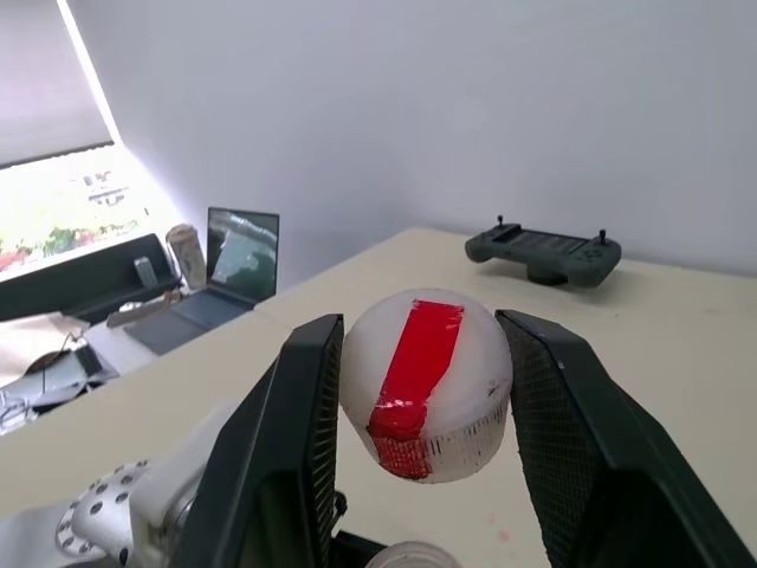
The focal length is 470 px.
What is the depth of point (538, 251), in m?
0.613
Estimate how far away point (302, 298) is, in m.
0.759
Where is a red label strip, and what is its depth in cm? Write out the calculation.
Pixel: (419, 366)
Endpoints: (393, 474), (429, 302)
Size in the image = √((429 - 393)² + (474 - 302)²) = 176 px
Physical size ≈ 3.3 cm
Depth = focal length · physical size / size in the image = 470 · 3.3 / 176 = 8.8 cm
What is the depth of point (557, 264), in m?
0.580
